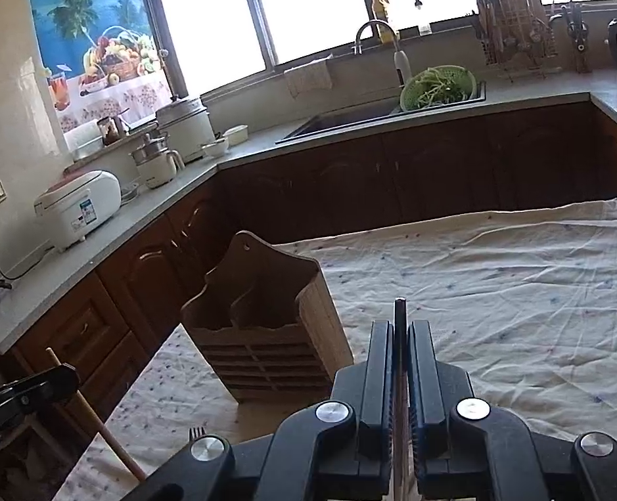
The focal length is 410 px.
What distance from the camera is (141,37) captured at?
206.0cm

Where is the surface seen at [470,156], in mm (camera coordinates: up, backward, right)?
(308, -1220, 521)

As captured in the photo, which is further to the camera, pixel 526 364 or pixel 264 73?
pixel 264 73

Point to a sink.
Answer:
[361, 118]

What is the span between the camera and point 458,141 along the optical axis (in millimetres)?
1206

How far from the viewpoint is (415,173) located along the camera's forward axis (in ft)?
4.352

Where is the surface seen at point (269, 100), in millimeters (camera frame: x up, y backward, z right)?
(765, -1989, -225)

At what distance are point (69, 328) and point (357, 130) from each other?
111.2 cm

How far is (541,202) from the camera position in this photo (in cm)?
119.3

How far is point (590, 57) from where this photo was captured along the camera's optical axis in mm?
1153

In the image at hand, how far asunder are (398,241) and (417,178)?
774 millimetres

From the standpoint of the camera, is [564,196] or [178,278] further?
[178,278]

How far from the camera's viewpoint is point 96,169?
65.25 inches

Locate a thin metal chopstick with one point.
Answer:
(401, 466)

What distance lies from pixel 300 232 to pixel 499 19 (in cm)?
116.1

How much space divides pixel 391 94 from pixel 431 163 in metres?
0.594

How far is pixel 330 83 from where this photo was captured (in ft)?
5.890

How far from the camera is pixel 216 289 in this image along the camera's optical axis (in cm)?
45.1
